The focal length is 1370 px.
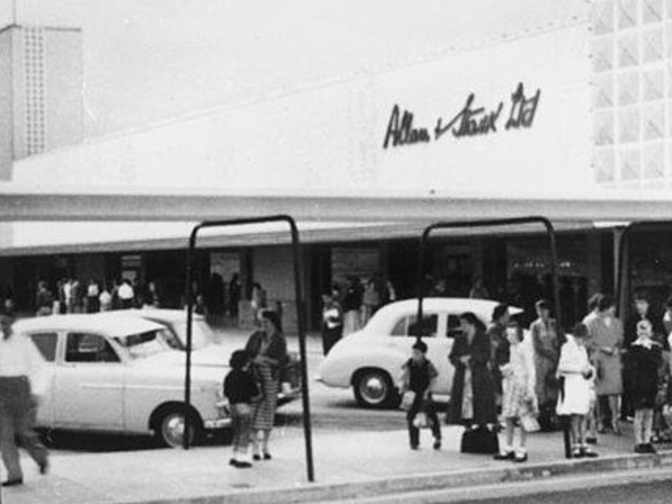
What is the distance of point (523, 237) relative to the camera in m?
32.6

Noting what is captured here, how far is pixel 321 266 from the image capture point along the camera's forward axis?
4068cm

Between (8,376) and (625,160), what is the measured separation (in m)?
15.2

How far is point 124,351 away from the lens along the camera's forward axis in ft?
53.4

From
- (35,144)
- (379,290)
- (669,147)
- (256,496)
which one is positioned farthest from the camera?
(35,144)

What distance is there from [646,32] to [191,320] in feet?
39.5

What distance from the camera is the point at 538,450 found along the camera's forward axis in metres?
15.3

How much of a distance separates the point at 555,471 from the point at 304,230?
22.0 metres

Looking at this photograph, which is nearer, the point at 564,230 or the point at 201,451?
the point at 201,451

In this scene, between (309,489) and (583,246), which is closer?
(309,489)

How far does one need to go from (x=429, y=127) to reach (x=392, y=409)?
517 inches

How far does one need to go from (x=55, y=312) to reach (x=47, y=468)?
30328 mm

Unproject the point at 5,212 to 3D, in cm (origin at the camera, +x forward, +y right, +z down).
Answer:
(1240, -296, -36)

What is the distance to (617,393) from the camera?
51.7 feet

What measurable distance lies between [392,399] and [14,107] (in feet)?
147

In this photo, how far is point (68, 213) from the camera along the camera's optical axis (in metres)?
12.6

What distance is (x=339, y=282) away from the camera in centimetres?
3955

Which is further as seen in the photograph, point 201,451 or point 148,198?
point 201,451

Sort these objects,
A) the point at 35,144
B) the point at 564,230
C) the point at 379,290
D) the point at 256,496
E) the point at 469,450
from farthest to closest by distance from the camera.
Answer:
the point at 35,144 > the point at 379,290 > the point at 564,230 > the point at 469,450 > the point at 256,496

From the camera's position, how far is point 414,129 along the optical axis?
108ft

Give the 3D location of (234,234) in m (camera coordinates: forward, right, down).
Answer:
(38.20, -2.83, -0.50)

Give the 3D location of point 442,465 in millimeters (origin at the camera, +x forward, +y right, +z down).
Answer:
(14101, 1096, 2197)

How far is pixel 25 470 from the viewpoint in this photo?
1397 centimetres
